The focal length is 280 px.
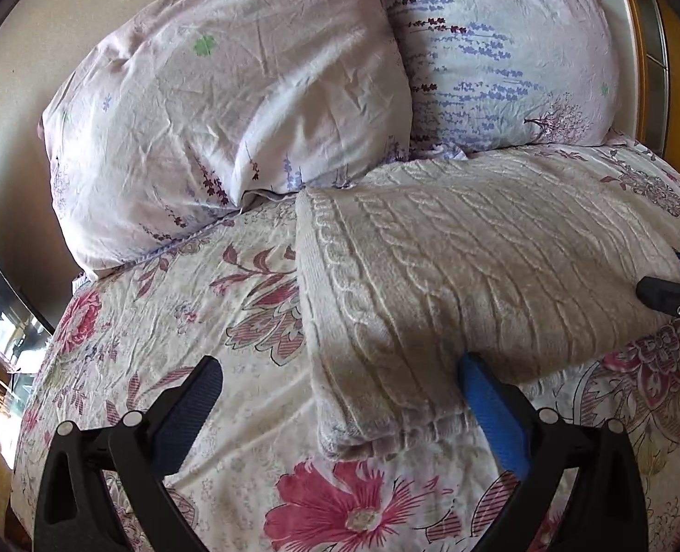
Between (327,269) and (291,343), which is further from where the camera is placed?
(291,343)

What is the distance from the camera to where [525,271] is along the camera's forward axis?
0.103 m

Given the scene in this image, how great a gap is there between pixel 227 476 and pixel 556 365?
0.543ft

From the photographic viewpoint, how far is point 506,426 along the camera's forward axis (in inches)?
2.57

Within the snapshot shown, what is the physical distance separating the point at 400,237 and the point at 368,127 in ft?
0.576

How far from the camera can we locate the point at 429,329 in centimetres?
9.8

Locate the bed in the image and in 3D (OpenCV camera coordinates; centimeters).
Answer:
[158, 329], at (-16.4, 4.7, 21.5)

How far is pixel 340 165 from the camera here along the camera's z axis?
27.7cm

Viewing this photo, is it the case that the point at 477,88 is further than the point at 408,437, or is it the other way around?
the point at 477,88

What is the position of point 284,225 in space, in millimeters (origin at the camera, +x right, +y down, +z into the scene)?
(-56, -52, 280)

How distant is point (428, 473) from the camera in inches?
3.75

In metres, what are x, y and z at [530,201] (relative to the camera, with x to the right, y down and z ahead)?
(0.121, -0.048, 0.147)

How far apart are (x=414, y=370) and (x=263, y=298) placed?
0.142 metres

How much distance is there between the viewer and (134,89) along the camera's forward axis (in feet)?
0.613

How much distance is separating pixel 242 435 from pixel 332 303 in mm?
87

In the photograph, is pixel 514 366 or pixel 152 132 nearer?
pixel 514 366

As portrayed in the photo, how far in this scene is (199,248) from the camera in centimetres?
28.7

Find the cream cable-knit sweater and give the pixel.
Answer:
[458,273]

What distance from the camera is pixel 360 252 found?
0.134 m
